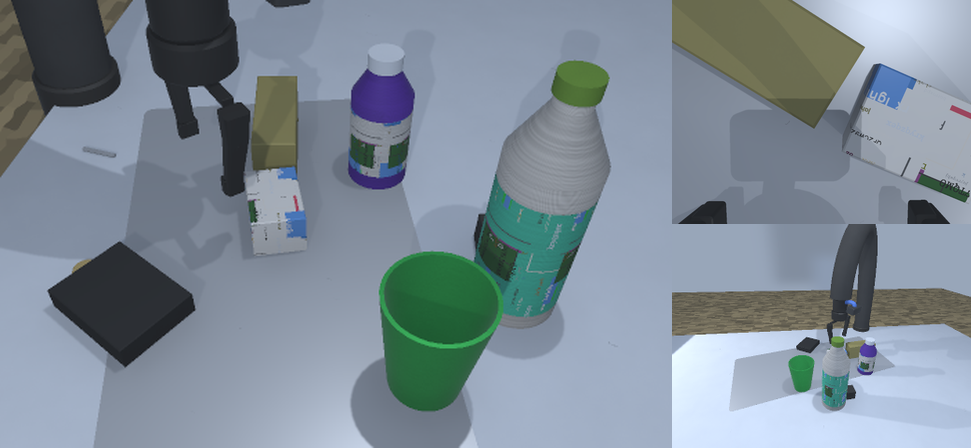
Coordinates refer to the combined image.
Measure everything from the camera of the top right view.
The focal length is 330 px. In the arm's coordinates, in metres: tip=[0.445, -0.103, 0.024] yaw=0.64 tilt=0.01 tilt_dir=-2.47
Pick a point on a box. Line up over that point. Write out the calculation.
Box: at (922, 133)
Where the gripper would land: (825, 177)
Gap right in the picture ≈ 0.048 m
Gap up in the picture ≈ 0.034 m
Picture right, in the arm's axes = (cos(yaw), sin(yaw)) = (cos(0.64), sin(0.64)) = (0.802, 0.597)
Picture up, in the arm's axes = (-sin(yaw), cos(yaw)) = (-0.597, 0.802)
Move = gap right × picture right + gap up × picture up = 0.048 × (0.802, 0.597) + 0.034 × (-0.597, 0.802) = (0.018, 0.056) m
Target = tip + move = (0.445, -0.103) + (0.018, 0.056) = (0.463, -0.047) m
Length of the move = √(0.018² + 0.056²) = 0.059 m
Lined up already (within 0.02 m)? 0.059 ≥ 0.02, so no
